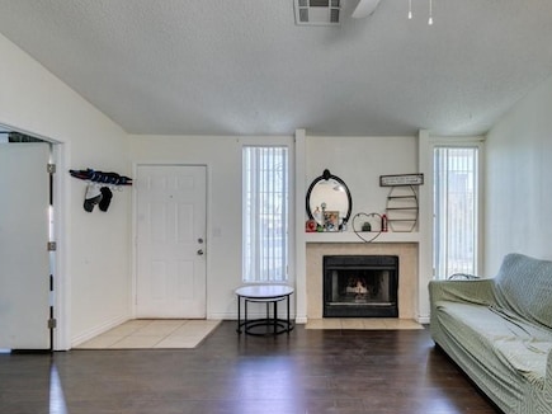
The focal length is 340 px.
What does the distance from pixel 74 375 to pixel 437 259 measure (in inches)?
157

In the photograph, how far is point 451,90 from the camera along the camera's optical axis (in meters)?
3.15

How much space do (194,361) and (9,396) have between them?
1234mm

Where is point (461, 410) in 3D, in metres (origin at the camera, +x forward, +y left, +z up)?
(1.99, -1.21, -1.33)

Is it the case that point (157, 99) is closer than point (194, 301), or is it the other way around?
point (157, 99)

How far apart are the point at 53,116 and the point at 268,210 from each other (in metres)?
2.34

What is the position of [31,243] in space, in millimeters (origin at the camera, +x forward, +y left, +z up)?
(3579, 2276, -356)

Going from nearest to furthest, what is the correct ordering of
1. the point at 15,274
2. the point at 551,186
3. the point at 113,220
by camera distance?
the point at 551,186
the point at 15,274
the point at 113,220

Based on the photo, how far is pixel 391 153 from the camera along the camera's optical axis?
14.1 ft

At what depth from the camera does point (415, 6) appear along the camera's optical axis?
225cm

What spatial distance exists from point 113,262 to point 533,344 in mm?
4249

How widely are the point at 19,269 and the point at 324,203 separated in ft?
10.5

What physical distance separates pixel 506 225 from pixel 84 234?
4.61 meters

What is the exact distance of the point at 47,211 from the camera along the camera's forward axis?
358 centimetres

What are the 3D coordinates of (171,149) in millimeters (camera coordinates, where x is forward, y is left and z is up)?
(4639, 1293, 733)

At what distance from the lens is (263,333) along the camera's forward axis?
3780mm

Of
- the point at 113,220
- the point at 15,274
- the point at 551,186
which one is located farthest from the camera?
the point at 113,220

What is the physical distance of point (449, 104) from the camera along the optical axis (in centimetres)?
340

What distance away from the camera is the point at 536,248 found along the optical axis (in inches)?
116

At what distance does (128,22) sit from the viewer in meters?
2.67

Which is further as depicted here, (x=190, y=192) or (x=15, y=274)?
(x=190, y=192)

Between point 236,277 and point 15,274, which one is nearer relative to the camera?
point 15,274

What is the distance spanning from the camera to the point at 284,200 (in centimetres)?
445
